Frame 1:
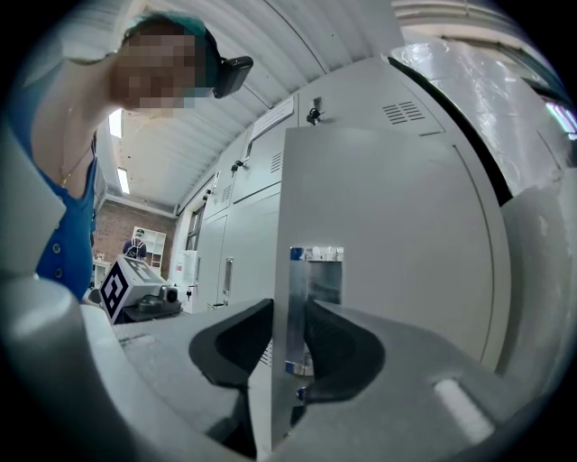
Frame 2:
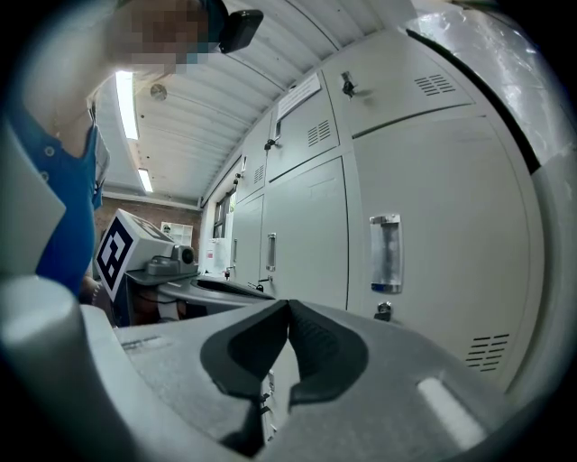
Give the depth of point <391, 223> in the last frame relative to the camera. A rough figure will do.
Approximately 0.2m.

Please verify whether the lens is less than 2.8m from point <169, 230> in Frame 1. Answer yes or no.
No.

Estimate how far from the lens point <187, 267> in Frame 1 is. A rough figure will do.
It's roughly 1.4m from the lens.

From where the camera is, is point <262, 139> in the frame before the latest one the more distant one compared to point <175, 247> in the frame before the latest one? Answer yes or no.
No.

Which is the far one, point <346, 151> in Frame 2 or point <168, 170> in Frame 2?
Looks like point <168, 170> in Frame 2.

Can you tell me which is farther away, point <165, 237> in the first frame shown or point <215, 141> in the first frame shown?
That's point <165, 237> in the first frame shown.

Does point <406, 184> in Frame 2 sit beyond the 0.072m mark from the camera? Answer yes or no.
Yes.

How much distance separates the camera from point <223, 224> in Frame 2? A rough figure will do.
About 3.3m.

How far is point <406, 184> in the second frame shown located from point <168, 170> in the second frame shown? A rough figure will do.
Roughly 4.1m.

